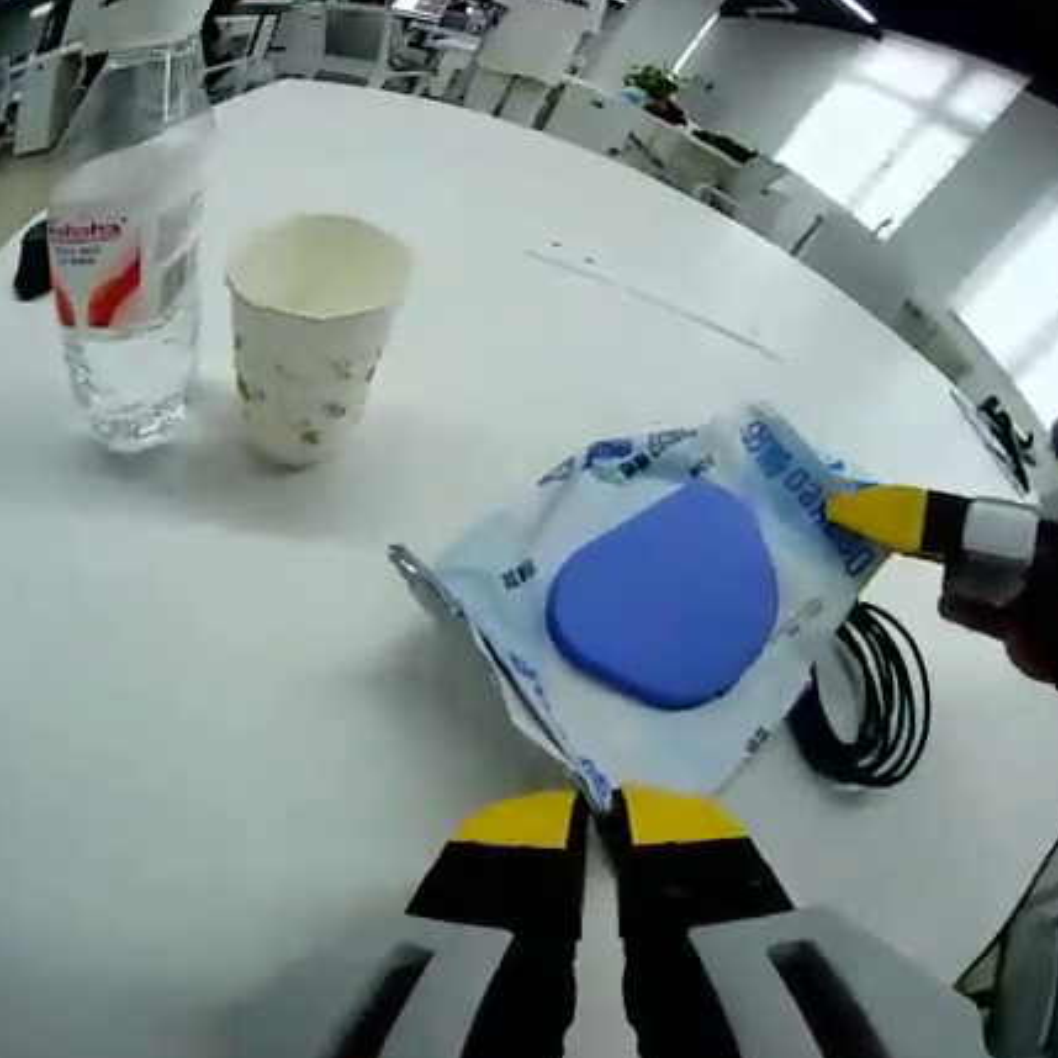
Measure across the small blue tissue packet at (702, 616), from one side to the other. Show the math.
True size: about 13.1 cm
Edge pixels: (578, 452), (780, 719)
Size in the image = sqrt((780 - 578)^2 + (719 - 452)^2) = 335 px
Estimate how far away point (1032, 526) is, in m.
0.154
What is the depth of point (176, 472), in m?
0.153
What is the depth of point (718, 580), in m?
0.194
